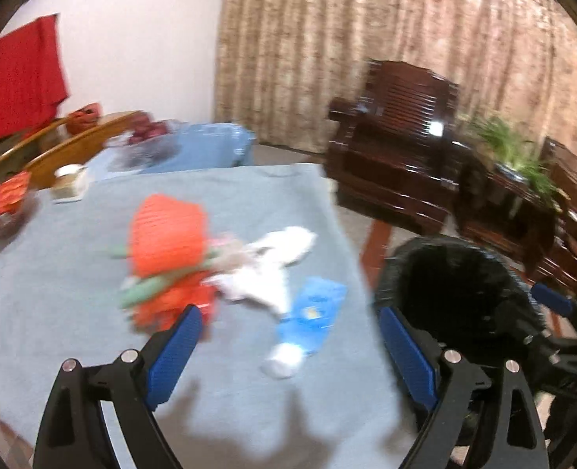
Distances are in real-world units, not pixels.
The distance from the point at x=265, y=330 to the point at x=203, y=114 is 100.6in.
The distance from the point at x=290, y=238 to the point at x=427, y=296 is 11.6in.
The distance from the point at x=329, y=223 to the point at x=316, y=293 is 4.8in.
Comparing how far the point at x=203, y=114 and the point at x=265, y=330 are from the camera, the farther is the point at x=203, y=114.
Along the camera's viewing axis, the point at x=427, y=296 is 15.6in out.
